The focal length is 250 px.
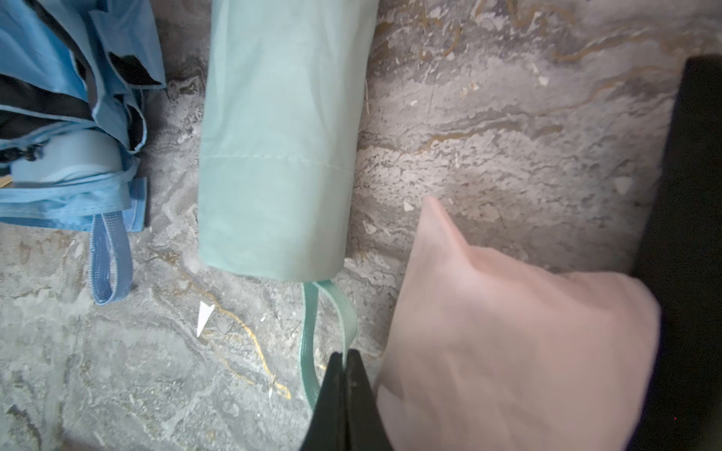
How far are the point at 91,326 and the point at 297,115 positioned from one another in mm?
200

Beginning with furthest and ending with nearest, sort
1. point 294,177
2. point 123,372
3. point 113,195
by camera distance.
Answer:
1. point 123,372
2. point 113,195
3. point 294,177

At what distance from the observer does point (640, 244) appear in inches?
3.64

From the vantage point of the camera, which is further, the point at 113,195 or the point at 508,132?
the point at 113,195

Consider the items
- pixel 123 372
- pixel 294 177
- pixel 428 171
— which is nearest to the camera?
pixel 294 177

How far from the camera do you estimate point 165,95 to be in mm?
158

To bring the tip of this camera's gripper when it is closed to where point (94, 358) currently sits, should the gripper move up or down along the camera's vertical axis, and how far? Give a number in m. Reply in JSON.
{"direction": "down", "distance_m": 0.033}

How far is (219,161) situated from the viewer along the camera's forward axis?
9.4 cm

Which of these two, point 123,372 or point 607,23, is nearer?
point 607,23

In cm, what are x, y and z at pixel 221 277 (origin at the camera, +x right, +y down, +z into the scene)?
(-7.1, 2.9, 14.2)

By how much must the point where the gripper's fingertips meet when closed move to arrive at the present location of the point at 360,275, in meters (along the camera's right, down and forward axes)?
(0.005, -0.027, 0.025)

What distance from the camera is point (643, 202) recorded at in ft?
0.305

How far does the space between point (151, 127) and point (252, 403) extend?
0.165 m

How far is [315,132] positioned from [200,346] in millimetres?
132

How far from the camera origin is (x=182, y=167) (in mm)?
152

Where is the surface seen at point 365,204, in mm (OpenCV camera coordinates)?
(8, -8, 121)

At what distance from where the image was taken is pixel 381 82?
12.1 cm

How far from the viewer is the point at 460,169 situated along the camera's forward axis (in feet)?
0.361

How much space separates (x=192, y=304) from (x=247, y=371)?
0.159ft

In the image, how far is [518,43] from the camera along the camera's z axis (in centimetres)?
10.6

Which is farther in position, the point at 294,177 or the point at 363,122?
the point at 363,122

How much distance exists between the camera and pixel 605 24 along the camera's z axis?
0.322 ft

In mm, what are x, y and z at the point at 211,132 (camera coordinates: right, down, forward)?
(-53, -33, 98)

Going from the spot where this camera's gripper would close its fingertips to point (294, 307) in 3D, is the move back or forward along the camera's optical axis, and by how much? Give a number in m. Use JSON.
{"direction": "forward", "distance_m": 0.033}

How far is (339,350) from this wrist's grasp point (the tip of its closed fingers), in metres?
0.027

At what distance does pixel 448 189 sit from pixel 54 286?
0.881 ft

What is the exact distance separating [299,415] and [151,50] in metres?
0.192
